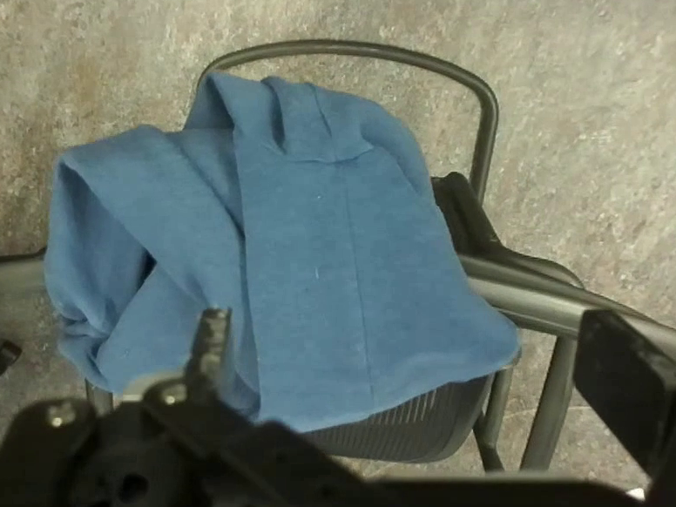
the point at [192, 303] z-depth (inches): 12.7
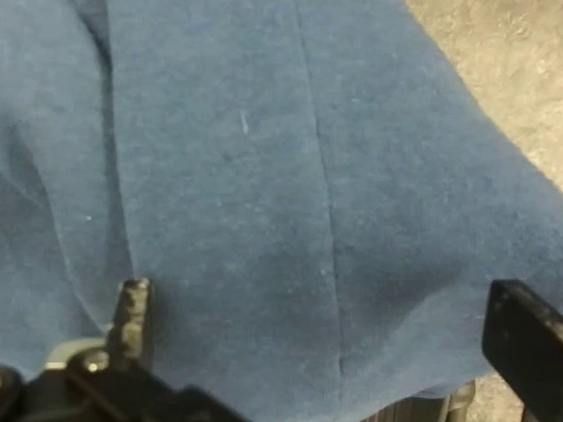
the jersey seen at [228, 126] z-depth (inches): 6.2
